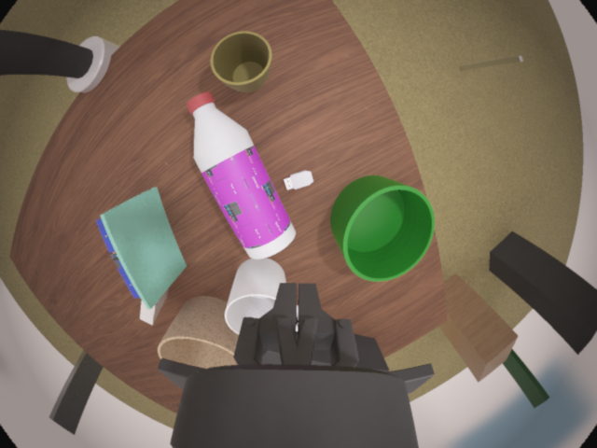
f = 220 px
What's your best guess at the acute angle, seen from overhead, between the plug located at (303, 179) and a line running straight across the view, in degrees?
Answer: 16
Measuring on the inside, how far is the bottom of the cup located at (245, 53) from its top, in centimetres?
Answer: 7
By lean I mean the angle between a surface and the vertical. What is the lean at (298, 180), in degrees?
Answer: 90
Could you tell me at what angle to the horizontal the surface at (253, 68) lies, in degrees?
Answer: 1
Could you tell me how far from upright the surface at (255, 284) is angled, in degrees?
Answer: 2
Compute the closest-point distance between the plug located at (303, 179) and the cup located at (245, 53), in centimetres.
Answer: 11
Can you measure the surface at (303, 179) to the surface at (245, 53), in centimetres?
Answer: 17
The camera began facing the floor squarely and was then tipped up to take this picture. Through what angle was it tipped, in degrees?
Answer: 23
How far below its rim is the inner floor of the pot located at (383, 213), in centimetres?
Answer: 7
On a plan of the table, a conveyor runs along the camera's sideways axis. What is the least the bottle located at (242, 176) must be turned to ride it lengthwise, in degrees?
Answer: 67
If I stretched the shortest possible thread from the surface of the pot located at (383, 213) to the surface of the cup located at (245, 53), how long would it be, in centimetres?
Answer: 16
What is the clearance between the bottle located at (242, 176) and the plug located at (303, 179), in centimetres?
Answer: 2
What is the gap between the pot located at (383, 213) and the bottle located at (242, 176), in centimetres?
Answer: 5
